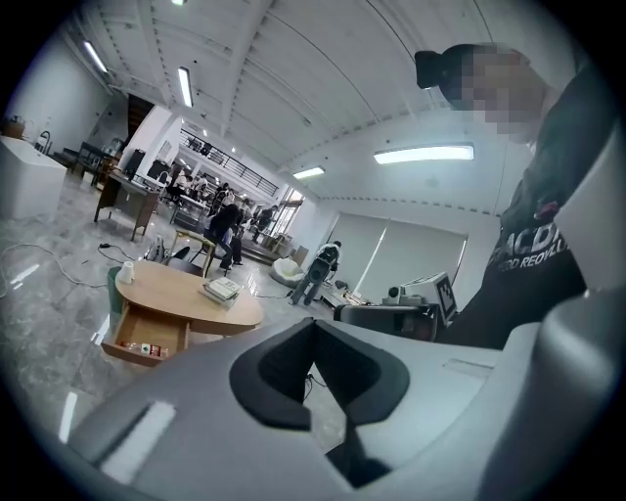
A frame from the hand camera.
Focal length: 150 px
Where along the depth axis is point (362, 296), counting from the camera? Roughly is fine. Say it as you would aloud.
three hundred twenty-four centimetres

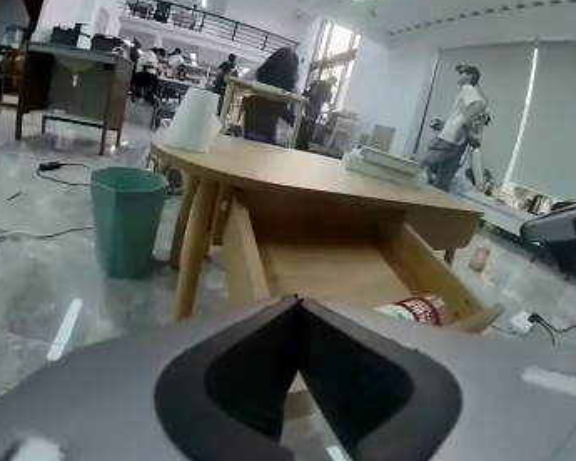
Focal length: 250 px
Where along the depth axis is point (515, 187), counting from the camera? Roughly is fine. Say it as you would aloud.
two hundred forty-four centimetres

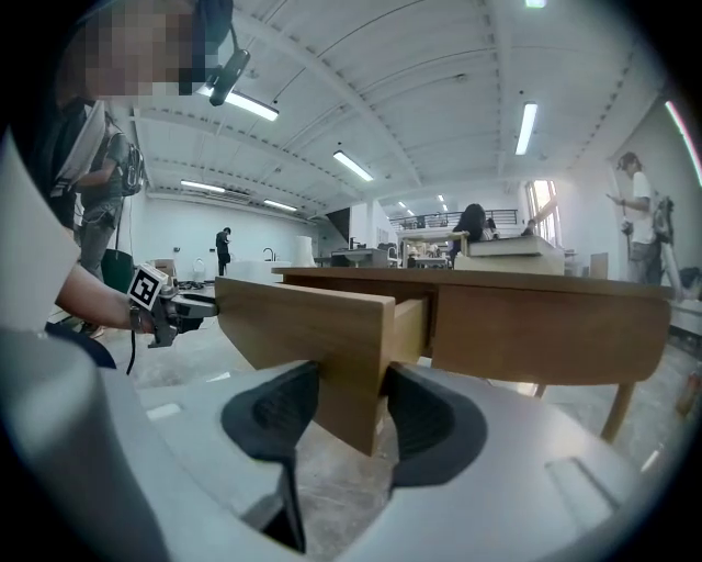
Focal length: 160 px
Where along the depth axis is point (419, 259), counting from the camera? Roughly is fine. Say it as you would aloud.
three hundred eighty-three centimetres

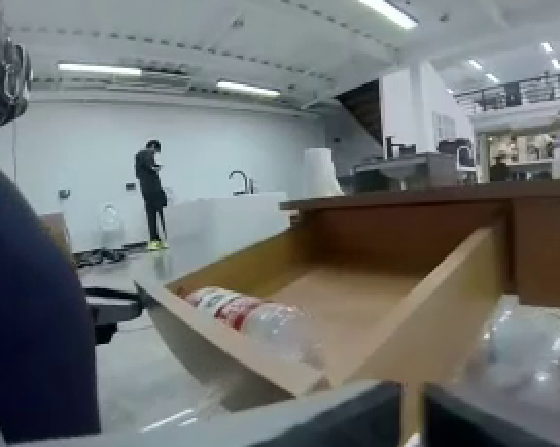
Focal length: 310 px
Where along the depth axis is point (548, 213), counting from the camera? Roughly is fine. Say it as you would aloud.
twenty centimetres

